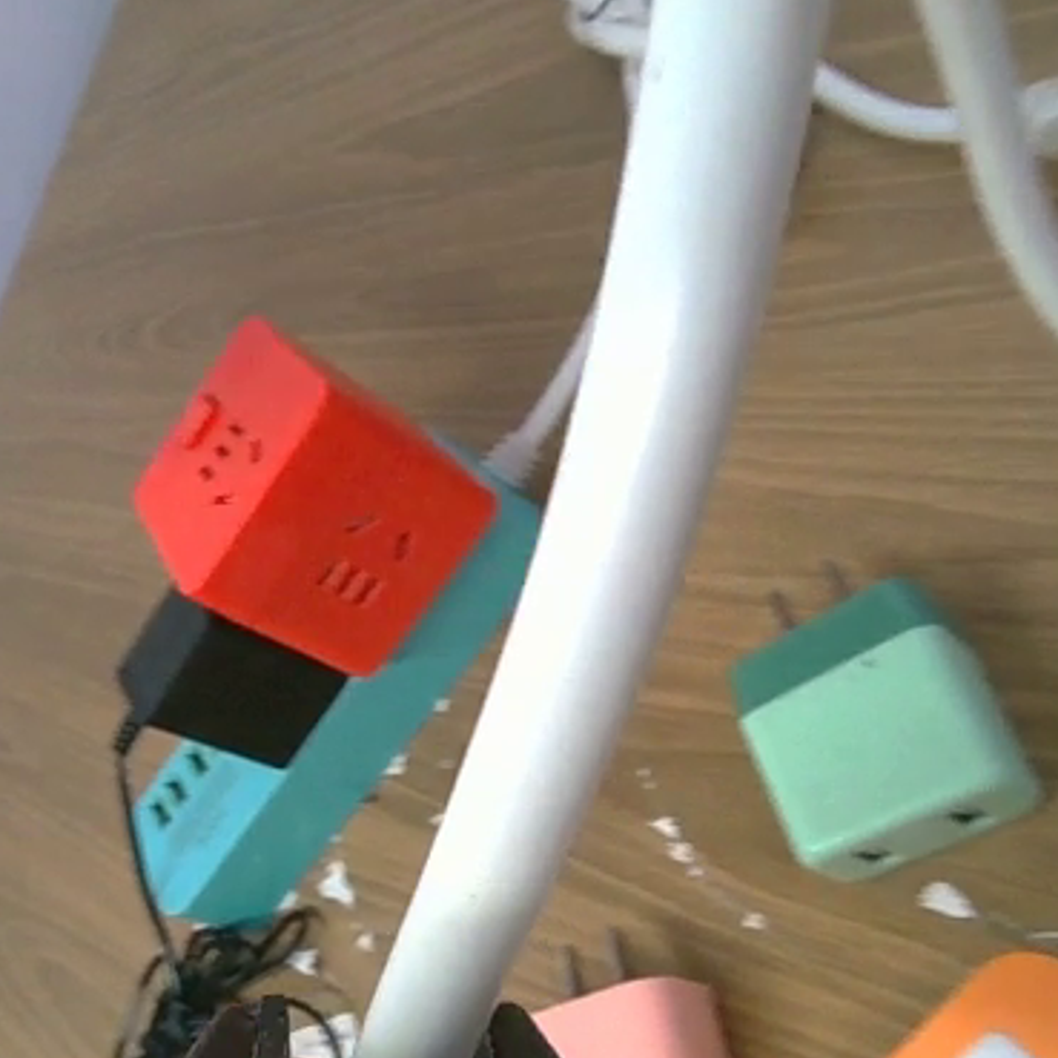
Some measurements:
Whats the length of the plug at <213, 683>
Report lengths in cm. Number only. 5
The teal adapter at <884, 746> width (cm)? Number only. 4
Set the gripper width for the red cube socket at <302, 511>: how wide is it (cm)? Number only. 8
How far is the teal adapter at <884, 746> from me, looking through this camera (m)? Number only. 0.20
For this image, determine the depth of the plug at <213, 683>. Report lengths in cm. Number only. 28
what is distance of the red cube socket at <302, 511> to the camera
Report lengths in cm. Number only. 26
